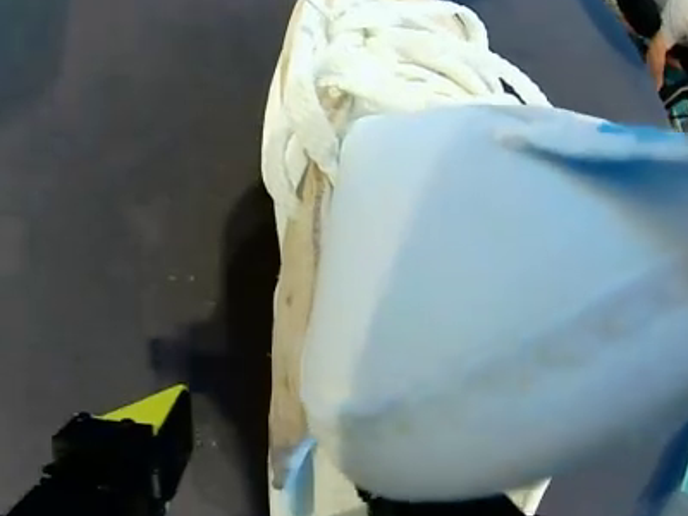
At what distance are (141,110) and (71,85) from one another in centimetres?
6.3

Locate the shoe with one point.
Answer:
(375, 52)

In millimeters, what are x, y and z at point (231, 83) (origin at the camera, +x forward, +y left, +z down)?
(172, 57, -94)

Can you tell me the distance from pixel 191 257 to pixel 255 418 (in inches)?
3.31

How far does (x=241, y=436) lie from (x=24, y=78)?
270mm

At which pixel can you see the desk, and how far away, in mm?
(100, 141), 159 mm

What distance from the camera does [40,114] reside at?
15.4 centimetres

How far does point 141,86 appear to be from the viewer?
165mm

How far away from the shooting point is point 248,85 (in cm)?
17.3

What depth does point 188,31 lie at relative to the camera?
0.171 meters

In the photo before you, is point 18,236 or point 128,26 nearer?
point 18,236

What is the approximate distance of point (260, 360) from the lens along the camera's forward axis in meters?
0.161

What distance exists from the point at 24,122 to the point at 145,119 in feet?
0.311

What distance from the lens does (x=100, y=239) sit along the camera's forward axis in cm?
15.5

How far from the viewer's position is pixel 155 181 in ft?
0.530

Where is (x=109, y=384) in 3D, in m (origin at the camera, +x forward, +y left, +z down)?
(0.149, 0.116, 0.067)

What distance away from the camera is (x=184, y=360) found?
0.156 meters
